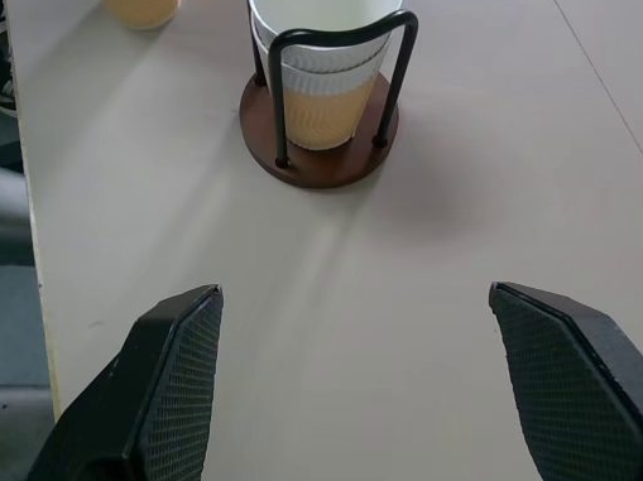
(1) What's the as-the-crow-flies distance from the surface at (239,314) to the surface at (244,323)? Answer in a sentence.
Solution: The real-world distance between the surface at (239,314) and the surface at (244,323) is approximately 0.6 cm.
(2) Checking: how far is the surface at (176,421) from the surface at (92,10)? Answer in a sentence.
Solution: As the crow flies, the surface at (176,421) to the surface at (92,10) is 38.5 cm.
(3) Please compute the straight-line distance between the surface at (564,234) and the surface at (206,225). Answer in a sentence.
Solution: The direct distance between the surface at (564,234) and the surface at (206,225) works out to 23.2 cm.
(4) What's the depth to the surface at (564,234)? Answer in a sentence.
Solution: From where the picture was taken, the surface at (564,234) is about 33.0 cm away.
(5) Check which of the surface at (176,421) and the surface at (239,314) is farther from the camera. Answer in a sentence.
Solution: Between the surface at (239,314) and the surface at (176,421), the one that lies farther from the camera is the surface at (239,314).
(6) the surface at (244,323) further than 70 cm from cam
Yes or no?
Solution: No
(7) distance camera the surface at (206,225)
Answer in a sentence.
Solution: The surface at (206,225) has a depth from the camera of 31.7 cm.
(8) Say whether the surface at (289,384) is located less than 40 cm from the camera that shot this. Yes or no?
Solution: Yes
